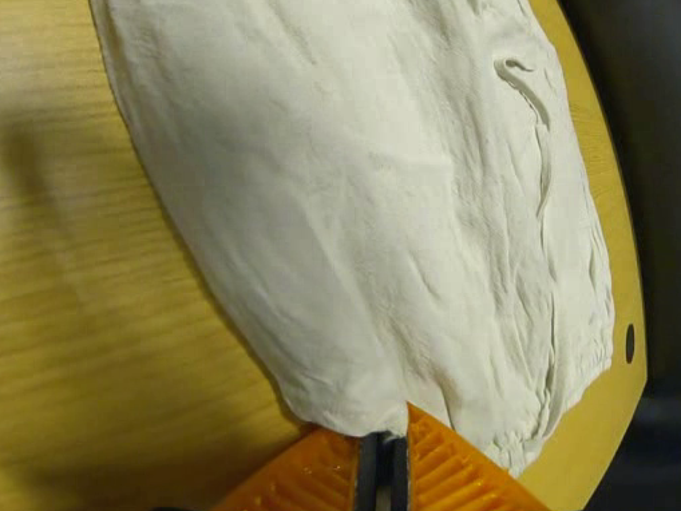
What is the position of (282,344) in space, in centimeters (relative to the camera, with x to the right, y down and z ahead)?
(-1.7, 3.0, 12.5)

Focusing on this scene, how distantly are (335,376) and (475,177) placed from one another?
0.421 feet

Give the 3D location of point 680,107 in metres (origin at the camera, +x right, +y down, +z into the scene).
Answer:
(0.521, -0.252, 0.468)

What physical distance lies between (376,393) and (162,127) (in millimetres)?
111

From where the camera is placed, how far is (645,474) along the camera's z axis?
57.1 cm

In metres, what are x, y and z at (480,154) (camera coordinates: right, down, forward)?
(0.068, -0.055, 0.195)

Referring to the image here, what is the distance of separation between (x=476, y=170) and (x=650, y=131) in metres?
0.551

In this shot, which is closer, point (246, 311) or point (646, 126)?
point (246, 311)

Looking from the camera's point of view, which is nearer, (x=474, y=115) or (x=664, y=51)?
(x=474, y=115)

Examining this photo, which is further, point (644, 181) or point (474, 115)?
point (644, 181)

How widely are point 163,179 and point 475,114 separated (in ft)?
0.494

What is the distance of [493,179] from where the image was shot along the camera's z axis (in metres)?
0.196

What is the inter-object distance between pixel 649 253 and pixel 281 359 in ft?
2.224

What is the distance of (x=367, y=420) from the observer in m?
0.124

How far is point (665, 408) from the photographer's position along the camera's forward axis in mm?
576

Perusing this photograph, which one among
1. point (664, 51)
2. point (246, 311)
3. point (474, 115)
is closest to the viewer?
point (246, 311)

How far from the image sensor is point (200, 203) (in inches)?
4.61

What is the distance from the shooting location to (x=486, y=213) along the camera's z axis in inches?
7.88

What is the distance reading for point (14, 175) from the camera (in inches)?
3.26

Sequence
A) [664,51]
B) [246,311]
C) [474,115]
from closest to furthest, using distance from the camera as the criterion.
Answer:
[246,311], [474,115], [664,51]

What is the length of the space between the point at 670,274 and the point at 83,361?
749mm

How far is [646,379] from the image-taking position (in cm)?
60.7

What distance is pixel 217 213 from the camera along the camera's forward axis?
0.118 m
